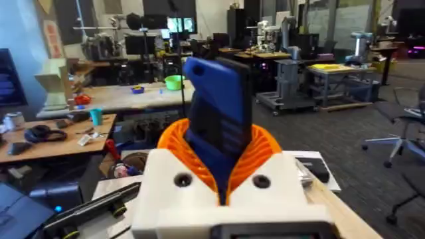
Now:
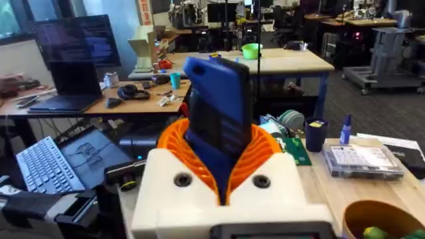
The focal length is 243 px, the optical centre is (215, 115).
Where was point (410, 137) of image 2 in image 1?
[313, 148]
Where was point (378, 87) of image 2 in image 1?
[285, 109]
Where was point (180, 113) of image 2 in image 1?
[105, 151]
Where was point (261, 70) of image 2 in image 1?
[186, 99]
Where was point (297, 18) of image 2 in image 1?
[213, 51]
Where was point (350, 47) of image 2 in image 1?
[259, 76]
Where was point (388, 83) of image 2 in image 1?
[292, 104]
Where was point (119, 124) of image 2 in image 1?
[26, 172]
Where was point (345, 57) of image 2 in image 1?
[257, 84]
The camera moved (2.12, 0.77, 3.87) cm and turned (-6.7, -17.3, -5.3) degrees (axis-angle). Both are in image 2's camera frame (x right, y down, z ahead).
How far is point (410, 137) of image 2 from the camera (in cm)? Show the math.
Same point in image 1: (313, 148)
Lens distortion: small
Without the rotation = (313, 148) rotated by (6.7, 17.3, 5.3) degrees = (408, 137)
Disparity in x = 408 - 410 = -2 px, too small to triangulate
Depth by eye ≈ 247.3 cm
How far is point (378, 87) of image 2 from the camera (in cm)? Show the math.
Same point in image 1: (285, 109)
Lens distortion: small
Without the rotation = (285, 109) rotated by (6.7, 17.3, 5.3) degrees = (378, 88)
Disparity in y = 88 - 87 = 1 px, too small to triangulate
Depth by eye ≈ 365.4 cm
